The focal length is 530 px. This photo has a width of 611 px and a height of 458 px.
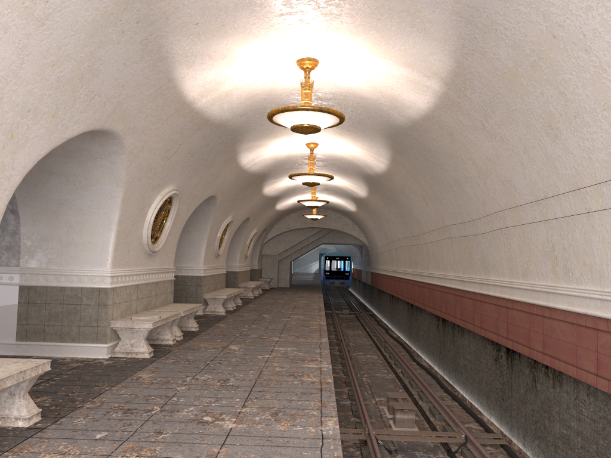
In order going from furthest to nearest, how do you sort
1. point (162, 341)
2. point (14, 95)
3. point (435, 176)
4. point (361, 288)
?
point (361, 288) → point (435, 176) → point (162, 341) → point (14, 95)

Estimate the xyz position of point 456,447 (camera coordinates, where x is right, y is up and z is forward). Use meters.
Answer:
(2.02, -2.93, 7.10)

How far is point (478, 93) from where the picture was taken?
19.1ft

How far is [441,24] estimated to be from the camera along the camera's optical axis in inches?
199

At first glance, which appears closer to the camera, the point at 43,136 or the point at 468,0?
the point at 468,0

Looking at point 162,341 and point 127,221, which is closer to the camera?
point 127,221

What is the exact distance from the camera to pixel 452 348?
10.7m

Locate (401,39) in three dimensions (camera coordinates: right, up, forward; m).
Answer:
(1.04, 2.05, 5.72)

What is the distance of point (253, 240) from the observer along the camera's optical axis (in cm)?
2161

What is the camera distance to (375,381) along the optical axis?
1147 cm

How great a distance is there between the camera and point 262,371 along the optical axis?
6.77 m

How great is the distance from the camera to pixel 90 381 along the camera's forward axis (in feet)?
19.6

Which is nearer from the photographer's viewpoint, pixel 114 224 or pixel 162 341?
pixel 114 224

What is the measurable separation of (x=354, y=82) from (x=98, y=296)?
4.68 metres

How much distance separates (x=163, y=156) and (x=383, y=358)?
8776mm

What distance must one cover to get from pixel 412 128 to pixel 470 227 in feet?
6.45

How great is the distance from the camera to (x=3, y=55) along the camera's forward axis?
3.92m

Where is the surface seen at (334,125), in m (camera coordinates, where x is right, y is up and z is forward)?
(0.39, 1.38, 7.05)

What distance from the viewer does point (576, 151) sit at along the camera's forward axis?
192 inches

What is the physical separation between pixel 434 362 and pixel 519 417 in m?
5.28

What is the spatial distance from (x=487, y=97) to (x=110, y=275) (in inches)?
213

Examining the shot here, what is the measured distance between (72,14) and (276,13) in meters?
2.12

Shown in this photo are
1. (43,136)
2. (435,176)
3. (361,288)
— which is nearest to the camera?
(43,136)
